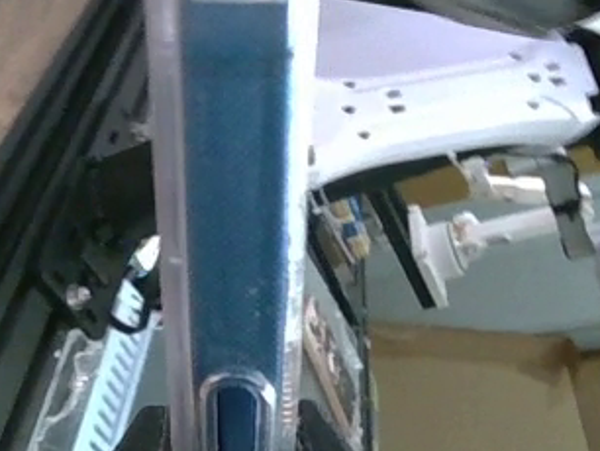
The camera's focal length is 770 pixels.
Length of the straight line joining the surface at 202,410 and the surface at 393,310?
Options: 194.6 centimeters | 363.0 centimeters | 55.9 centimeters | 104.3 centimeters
363.0 centimeters
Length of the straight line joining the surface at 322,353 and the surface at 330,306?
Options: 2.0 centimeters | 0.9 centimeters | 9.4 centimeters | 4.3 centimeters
9.4 centimeters
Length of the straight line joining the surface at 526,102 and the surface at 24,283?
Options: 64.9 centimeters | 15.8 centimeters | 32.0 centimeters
32.0 centimeters
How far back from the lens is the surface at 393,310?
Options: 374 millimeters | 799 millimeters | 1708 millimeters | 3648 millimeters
3648 millimeters
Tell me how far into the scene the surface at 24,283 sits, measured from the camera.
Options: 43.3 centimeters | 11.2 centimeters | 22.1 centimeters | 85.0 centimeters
43.3 centimeters
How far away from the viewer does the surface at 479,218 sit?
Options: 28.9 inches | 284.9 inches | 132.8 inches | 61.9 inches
61.9 inches
